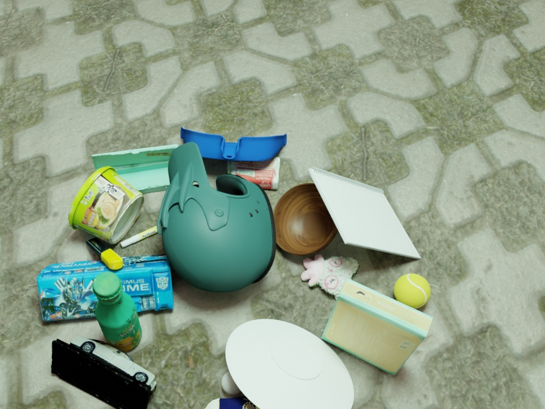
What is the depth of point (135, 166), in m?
1.163
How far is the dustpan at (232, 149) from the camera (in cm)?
117.3
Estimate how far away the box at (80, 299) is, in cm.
107.8
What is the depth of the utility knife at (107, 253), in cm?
108.0
